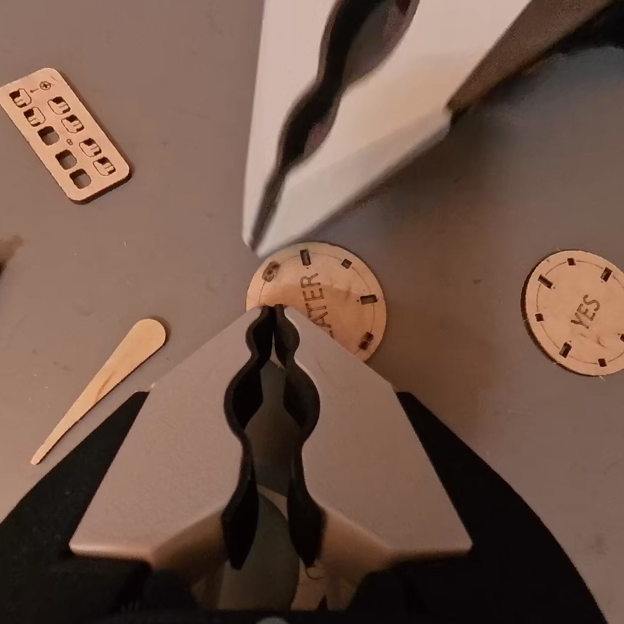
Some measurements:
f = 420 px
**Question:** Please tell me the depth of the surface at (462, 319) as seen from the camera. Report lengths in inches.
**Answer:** 6.7

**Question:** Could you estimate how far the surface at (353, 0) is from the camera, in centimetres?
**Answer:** 11.7

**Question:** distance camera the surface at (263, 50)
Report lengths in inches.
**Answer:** 4.8

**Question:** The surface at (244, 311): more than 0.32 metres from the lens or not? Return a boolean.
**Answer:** false

